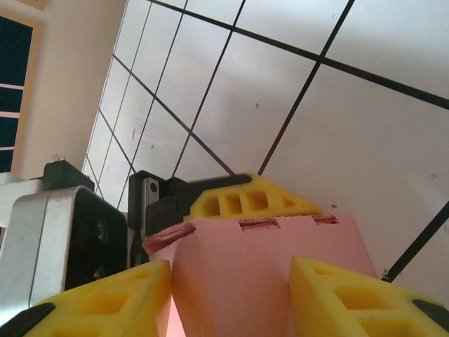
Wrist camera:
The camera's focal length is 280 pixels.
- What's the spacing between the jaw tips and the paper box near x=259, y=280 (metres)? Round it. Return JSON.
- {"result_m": 0.01}
